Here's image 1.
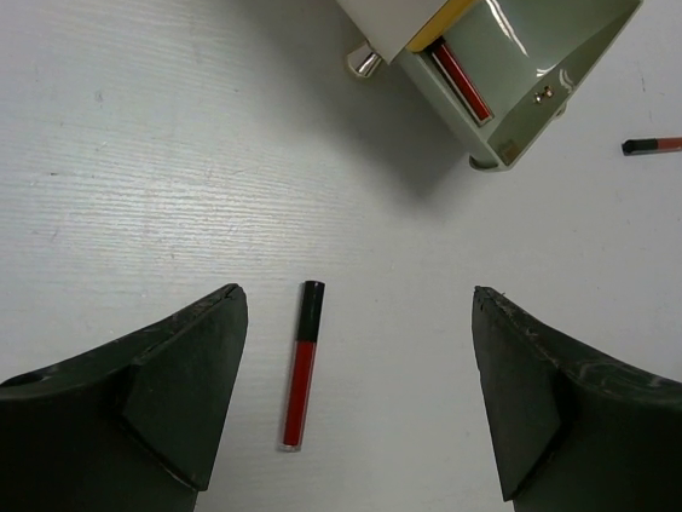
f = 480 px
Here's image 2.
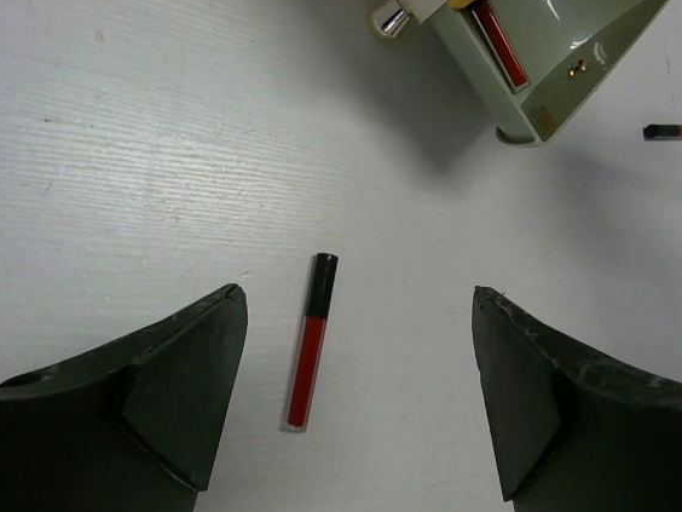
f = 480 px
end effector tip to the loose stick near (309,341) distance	138mm
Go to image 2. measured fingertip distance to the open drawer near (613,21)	336mm
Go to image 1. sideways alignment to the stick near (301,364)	left: 40mm
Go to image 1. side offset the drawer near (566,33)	right: 160mm
